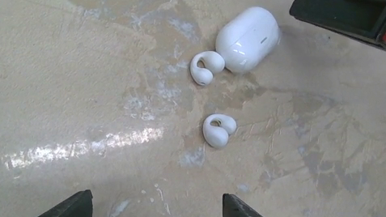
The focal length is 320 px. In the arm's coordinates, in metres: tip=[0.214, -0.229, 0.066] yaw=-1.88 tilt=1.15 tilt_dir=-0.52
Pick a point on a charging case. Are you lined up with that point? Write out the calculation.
Charging case: pixel (247, 39)
Going straight down, the gripper lands at: (121, 210)
Error right in the picture ≈ 0.084 m
Error up in the picture ≈ 0.129 m
Picture right, in the arm's axes = (cos(yaw), sin(yaw)) = (cos(-1.88), sin(-1.88)) = (-0.304, -0.953)
Picture up, in the arm's axes = (-sin(yaw), cos(yaw)) = (0.953, -0.304)
Move = error right × picture right + error up × picture up = 0.084 × (-0.304, -0.953) + 0.129 × (0.953, -0.304) = (0.097, -0.119) m
Goal = tip + move = (0.214, -0.229) + (0.097, -0.119) = (0.311, -0.348) m
Distance to move = √(0.097² + (-0.119)²) = 0.154 m
Lined up (within 0.02 m)? 0.154 ≥ 0.02, so no
